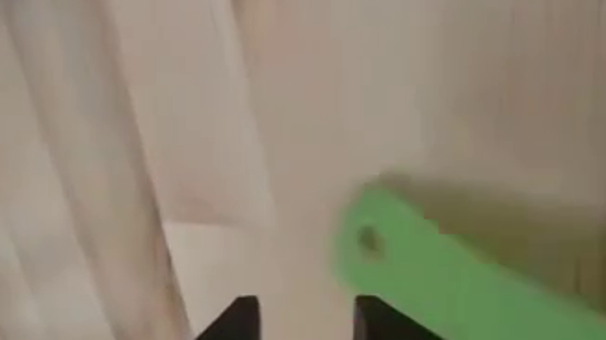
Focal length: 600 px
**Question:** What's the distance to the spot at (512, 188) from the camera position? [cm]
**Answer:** 14.1 cm

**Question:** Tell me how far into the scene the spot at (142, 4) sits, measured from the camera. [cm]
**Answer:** 17.0 cm

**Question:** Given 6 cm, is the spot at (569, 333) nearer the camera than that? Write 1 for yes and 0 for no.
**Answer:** 0

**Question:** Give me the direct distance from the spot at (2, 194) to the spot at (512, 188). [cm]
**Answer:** 19.6 cm

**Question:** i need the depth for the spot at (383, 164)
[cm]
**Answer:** 15.4 cm

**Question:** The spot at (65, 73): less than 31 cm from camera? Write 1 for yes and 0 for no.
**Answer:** 1

